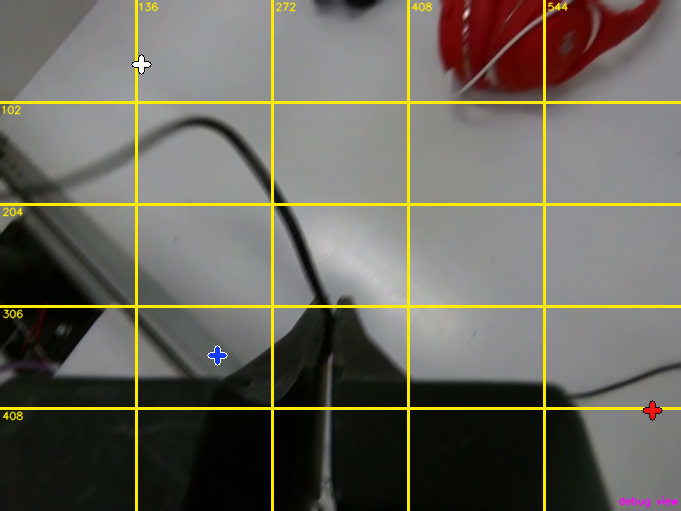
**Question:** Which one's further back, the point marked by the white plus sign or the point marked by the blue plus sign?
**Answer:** the point marked by the white plus sign

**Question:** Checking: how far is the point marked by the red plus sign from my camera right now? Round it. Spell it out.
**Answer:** twenty-seven centimetres

